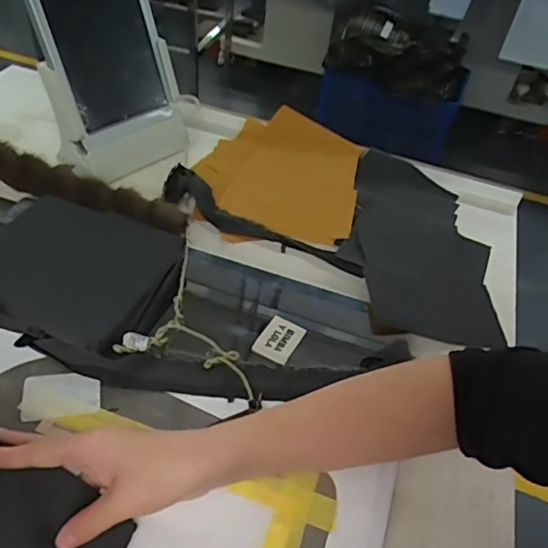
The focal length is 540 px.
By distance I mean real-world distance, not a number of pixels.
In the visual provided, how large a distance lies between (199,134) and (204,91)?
77.39 inches

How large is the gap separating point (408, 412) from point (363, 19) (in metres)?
1.569

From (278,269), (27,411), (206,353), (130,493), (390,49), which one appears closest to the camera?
(130,493)

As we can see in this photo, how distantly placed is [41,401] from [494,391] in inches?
13.74

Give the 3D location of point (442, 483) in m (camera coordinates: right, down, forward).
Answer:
(0.140, 0.175, 0.447)

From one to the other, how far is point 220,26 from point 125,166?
5.946 ft

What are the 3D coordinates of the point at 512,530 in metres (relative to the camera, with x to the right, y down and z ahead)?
(0.193, 0.208, 0.434)

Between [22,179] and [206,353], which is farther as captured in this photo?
[22,179]

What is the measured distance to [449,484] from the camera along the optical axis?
17.63 inches

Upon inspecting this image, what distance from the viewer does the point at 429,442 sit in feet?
1.341

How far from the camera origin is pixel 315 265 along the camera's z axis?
0.614m

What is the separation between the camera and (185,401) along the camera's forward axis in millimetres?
459

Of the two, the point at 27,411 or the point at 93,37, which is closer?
the point at 27,411

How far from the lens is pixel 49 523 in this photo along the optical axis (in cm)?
35.3

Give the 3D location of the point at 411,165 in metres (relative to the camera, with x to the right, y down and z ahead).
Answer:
(0.193, -0.152, 0.752)

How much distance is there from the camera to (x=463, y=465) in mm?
452

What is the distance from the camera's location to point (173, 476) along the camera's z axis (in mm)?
350

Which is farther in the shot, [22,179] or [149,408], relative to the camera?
[22,179]

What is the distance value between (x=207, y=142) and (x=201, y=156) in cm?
3.0

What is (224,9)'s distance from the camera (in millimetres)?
2147

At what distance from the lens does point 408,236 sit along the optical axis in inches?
27.07

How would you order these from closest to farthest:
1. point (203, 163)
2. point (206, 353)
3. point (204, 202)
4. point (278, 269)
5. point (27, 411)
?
point (27, 411)
point (206, 353)
point (278, 269)
point (204, 202)
point (203, 163)

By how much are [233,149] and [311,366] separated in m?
0.374
